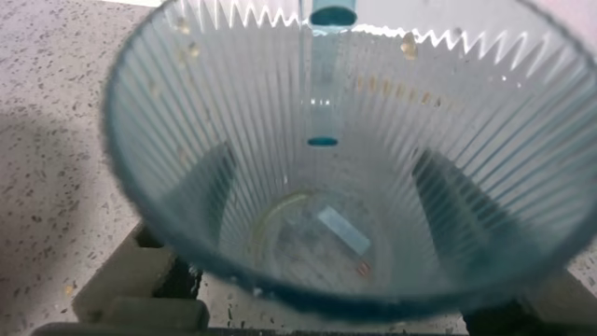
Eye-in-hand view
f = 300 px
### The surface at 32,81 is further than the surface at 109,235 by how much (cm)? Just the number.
4.2

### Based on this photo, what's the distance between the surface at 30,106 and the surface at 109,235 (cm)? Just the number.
10.4

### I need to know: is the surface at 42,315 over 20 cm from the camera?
No

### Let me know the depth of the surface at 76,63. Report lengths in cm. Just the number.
19.8

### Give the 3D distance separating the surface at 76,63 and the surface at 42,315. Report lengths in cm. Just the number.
15.4

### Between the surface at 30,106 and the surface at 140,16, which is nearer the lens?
surface at 30,106

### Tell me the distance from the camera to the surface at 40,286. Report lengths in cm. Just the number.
13.5

